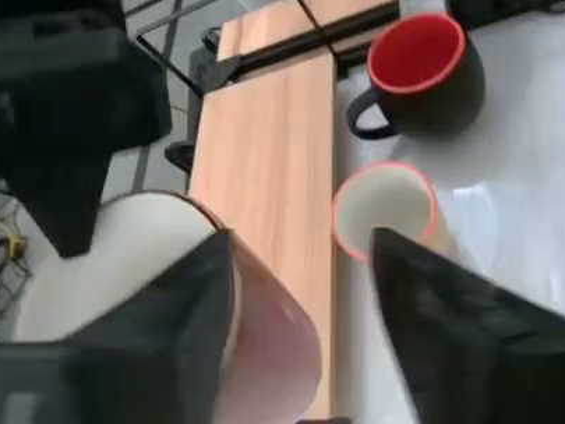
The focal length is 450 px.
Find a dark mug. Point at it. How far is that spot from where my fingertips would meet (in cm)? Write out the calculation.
Where the fingertips would meet: at (305, 256), depth ≈ 11.0 cm
Dark mug: at (424, 66), depth ≈ 43.3 cm
Forward = object depth - fingertip depth = 43.3 - 11.0 = 32.3 cm
Right of the fingertips ≈ 14.5 cm
Down from the fingertips ≈ -12.6 cm
Straight-line distance = sqrt(forward^2 + right^2 + down^2) = sqrt(32.3^2 + 14.5^2 + (-12.6)^2) = 37.6 cm
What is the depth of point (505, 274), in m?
0.387
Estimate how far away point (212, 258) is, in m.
0.089
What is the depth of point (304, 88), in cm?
54.0
